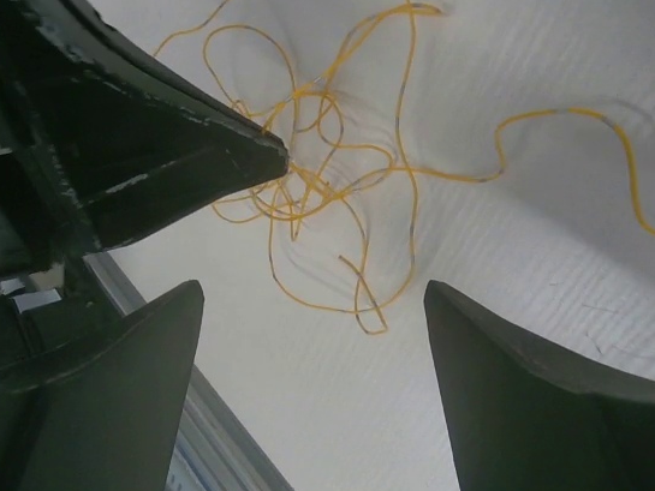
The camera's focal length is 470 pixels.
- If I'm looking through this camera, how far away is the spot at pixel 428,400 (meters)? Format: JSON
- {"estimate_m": 0.233}
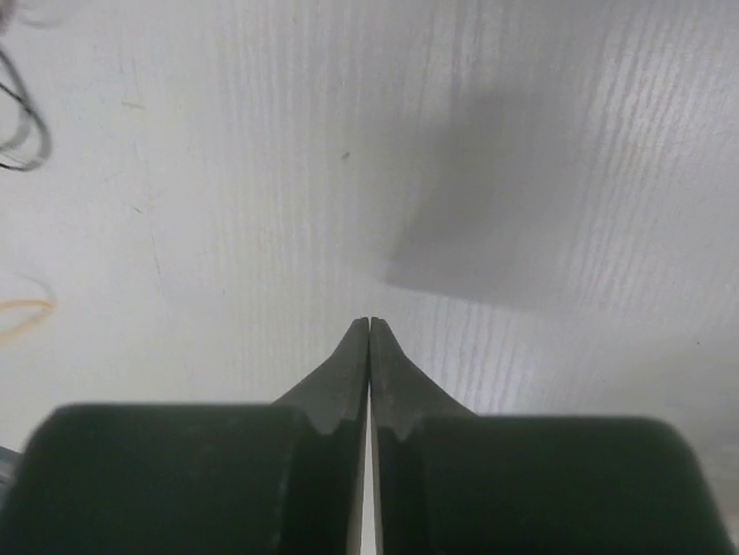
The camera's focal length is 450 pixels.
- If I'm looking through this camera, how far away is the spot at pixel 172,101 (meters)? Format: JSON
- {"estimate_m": 0.169}
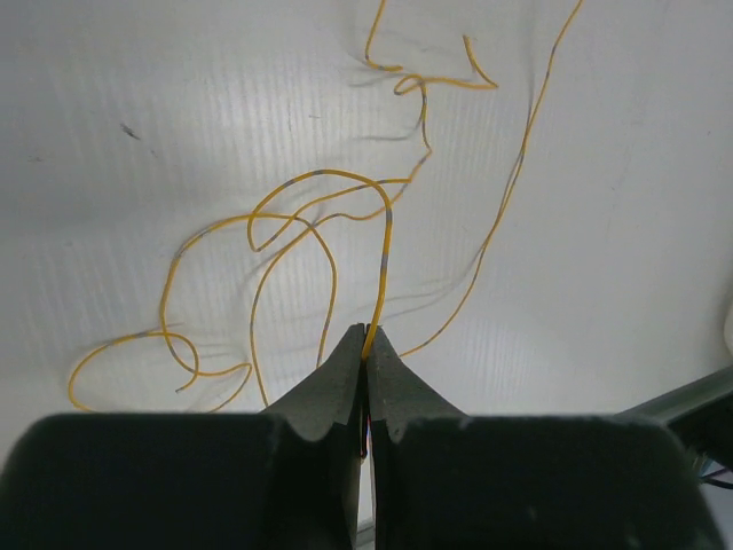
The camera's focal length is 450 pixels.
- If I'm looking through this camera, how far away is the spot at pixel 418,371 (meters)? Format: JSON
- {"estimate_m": 0.284}
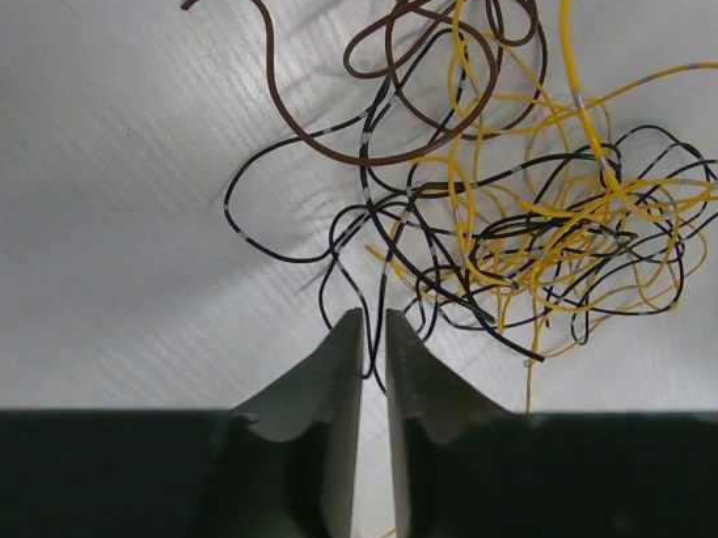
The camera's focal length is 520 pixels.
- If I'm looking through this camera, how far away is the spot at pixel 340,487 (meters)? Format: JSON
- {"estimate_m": 0.071}
